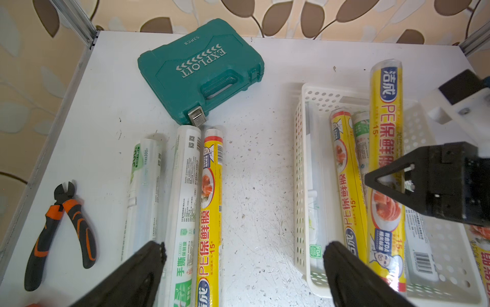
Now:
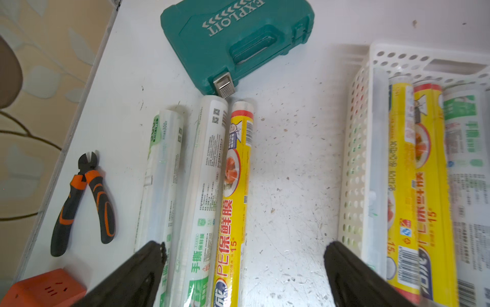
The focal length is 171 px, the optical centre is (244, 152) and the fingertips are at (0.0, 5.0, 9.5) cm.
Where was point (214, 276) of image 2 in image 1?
[197, 277]
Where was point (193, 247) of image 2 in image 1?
[177, 254]
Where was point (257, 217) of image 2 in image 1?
[230, 223]
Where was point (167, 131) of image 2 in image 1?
[148, 157]
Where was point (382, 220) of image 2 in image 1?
[322, 211]
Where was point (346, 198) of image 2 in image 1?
[297, 198]
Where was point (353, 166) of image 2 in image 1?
[299, 173]
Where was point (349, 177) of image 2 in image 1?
[297, 182]
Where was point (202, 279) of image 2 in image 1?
[186, 281]
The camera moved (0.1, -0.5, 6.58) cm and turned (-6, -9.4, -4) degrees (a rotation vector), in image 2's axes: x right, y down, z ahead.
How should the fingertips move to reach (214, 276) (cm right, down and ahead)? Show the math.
Same point in image 1: (197, 277)
Lens distortion: small
Corrected for the turn = (197, 277) rotated by (6, 9.4, 4) degrees = (221, 246)
Shift in y = 246 − 276 = -30 px
Pixels from centre = 246 − 152 = 94 px
Depth = (focal length × move down − pixels from centre × move ahead) / shift = (171 × (-0.5) − 94 × 6.58) / (-30) = (-85.5 − 618.52) / (-30) = -704.02 / (-30) = 23.5 cm
Right of the camera ≈ -4.1 cm
Down from the camera ≈ 15.9 cm
From the fingertips = (right, down, depth) − fingertips = (-4.1, 15.9, 23.5) − (0.0, 5.0, 9.5) = (-4.1, 10.9, 14.0) cm
If I closed now, would that point be between the fingertips? no
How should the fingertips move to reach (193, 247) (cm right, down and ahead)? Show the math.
Same point in image 1: (177, 254)
Lens distortion: small
Corrected for the turn = (177, 254) rotated by (6, 9.4, 4) degrees = (205, 223)
Shift in y = 223 − 247 = -24 px
Pixels from centre = 223 − 152 = 71 px
Depth = (focal length × move down − pixels from centre × move ahead) / shift = (171 × (-0.5) − 71 × 6.58) / (-24) = (-85.5 − 467.18) / (-24) = -552.68 / (-24) = 23.0 cm
Right of the camera ≈ -6.9 cm
Down from the camera ≈ 11.9 cm
From the fingertips = (right, down, depth) − fingertips = (-6.9, 11.9, 23.0) − (0.0, 5.0, 9.5) = (-6.9, 6.9, 13.5) cm
If I closed now, would that point be between the fingertips? no
